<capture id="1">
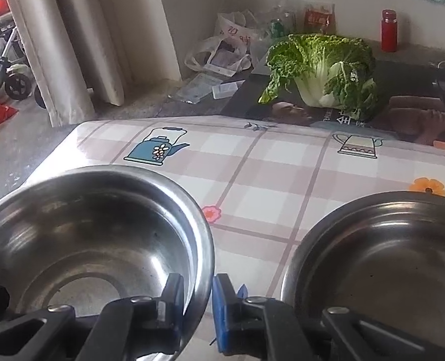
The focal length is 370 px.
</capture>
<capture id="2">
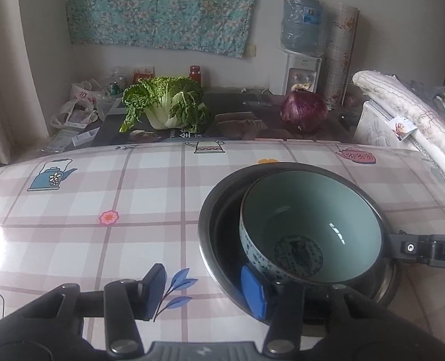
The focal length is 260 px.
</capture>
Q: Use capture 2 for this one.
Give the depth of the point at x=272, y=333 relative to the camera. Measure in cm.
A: 6.3 cm
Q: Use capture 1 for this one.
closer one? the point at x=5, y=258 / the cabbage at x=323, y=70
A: The point at x=5, y=258
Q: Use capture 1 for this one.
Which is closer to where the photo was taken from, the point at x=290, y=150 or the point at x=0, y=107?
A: The point at x=290, y=150
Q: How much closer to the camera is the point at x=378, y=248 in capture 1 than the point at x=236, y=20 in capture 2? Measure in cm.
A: 136.3 cm
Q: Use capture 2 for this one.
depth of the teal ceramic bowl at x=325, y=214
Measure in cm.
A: 22.0 cm
